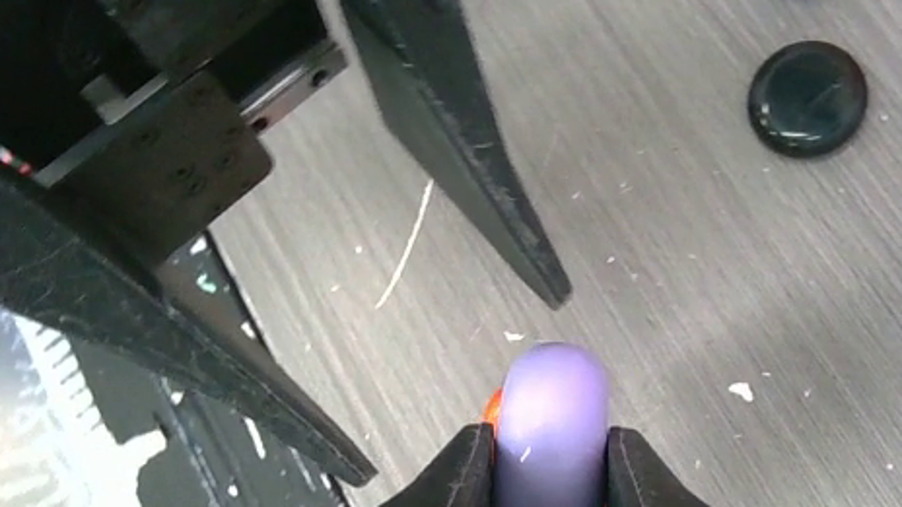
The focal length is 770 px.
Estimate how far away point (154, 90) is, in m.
0.15
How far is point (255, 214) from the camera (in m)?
0.40
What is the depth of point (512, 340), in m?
0.36
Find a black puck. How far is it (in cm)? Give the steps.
Location: (807, 96)
Endpoints: (749, 99), (866, 99)
Apparent size = 866 - 749 = 117 px
Physical size ≈ 4.6 cm
Distance = focal length · physical size / apparent size = 770 · 4.6 / 117 = 30.3 cm
